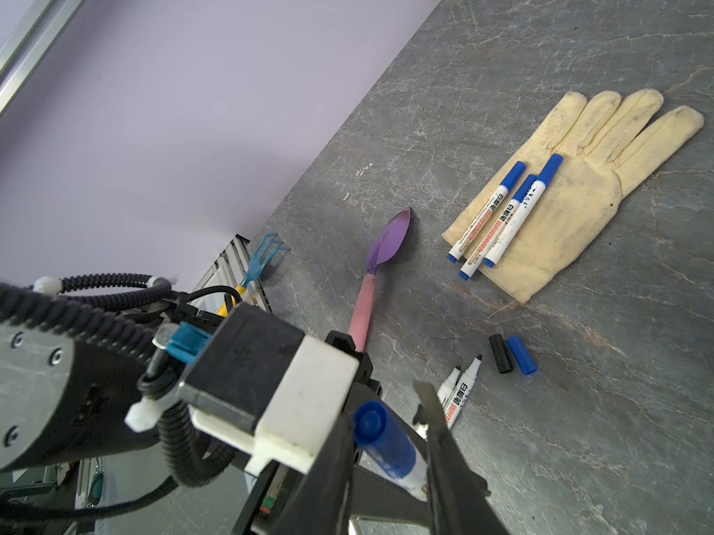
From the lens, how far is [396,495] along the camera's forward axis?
14.1cm

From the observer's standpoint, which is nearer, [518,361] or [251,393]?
[251,393]

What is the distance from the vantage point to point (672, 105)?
26.8cm

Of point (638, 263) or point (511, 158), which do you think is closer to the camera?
point (638, 263)

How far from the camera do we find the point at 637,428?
0.214 m

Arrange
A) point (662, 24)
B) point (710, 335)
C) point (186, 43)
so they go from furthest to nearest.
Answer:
point (186, 43) → point (662, 24) → point (710, 335)

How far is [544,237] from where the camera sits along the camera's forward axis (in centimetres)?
29.6

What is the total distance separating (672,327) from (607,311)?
0.144 ft

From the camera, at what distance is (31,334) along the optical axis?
5.53 inches

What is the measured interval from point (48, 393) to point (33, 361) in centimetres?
1.8

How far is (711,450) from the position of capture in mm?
187

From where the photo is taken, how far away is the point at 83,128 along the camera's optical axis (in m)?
0.527

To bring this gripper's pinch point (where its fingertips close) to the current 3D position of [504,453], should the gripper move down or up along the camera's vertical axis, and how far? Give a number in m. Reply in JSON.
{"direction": "down", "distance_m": 0.111}

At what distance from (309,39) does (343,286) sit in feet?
1.467

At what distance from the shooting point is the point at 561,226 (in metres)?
0.288

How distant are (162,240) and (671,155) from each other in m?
0.820

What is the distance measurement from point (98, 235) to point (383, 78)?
0.622 m

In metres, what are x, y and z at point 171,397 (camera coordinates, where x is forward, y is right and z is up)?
(0.116, -0.065, -0.043)

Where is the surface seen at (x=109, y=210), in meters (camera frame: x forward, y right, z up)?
(0.605, -0.450, 0.100)

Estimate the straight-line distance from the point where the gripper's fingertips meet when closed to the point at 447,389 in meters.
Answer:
0.235

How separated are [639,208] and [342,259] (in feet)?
1.220

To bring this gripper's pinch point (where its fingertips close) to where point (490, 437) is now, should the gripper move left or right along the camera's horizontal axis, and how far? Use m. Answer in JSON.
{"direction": "right", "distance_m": 0.117}

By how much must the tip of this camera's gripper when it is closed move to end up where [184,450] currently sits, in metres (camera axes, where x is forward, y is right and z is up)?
(0.033, -0.076, -0.020)

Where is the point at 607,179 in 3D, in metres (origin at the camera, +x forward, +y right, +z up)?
(0.276, 0.255, 0.084)

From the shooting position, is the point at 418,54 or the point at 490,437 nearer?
the point at 490,437

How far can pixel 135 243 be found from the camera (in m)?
0.657

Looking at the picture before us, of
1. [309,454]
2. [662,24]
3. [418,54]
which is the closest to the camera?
[309,454]
